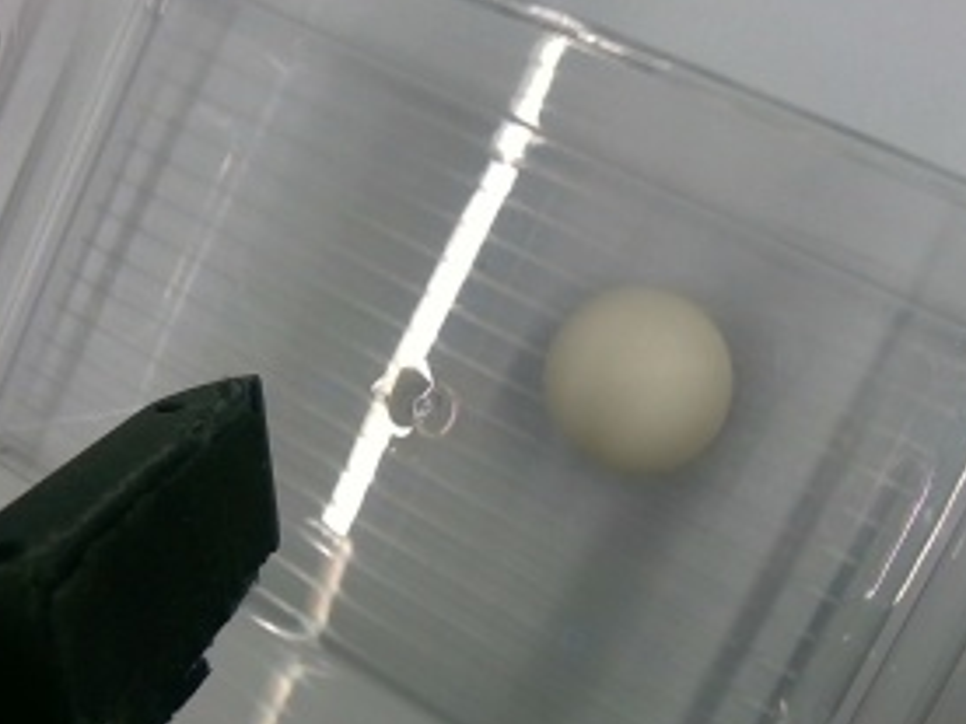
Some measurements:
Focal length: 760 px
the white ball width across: 4.2 cm
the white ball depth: 16.9 cm
